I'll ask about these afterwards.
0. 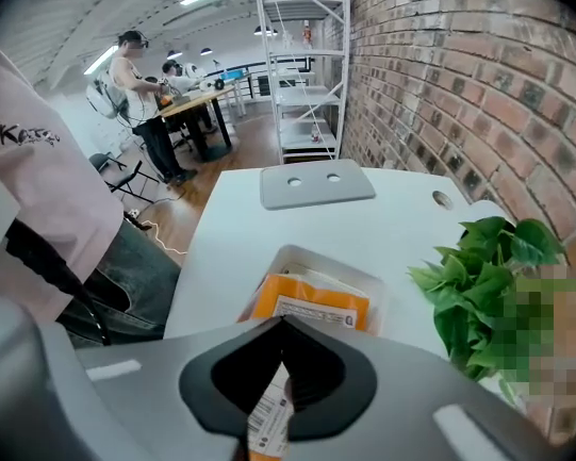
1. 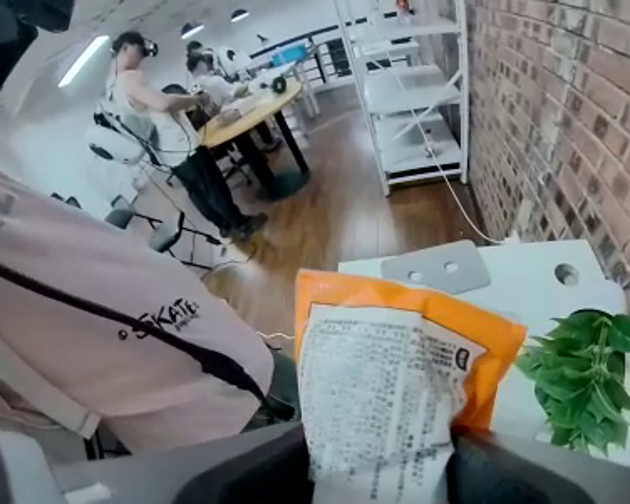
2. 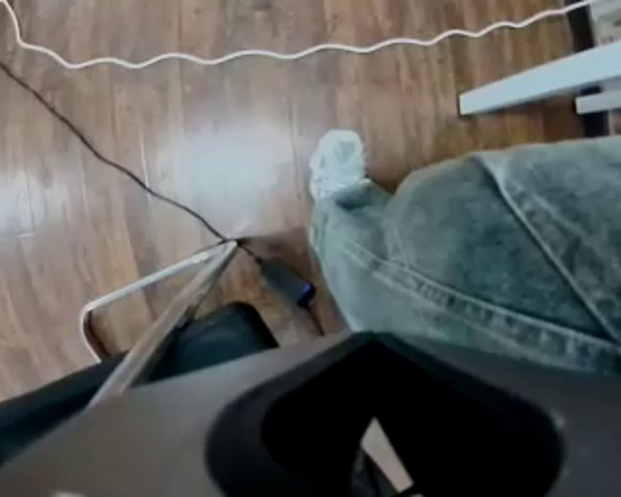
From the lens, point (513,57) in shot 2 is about 63.7cm away.
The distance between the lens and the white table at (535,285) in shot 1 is 37.5cm.
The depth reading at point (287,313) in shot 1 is 157.9cm.
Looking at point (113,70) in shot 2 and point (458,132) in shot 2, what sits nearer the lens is point (113,70) in shot 2.
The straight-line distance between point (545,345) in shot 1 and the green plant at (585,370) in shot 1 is 8.0cm.
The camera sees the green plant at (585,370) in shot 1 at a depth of 18.7cm.
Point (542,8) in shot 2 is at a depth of 60.2cm.
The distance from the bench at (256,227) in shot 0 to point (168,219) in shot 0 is 160.0cm.
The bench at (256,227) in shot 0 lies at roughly 26.5cm from the camera.
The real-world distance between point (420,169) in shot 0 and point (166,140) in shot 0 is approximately 211.2cm.
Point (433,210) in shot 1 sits 163.1cm from the camera.
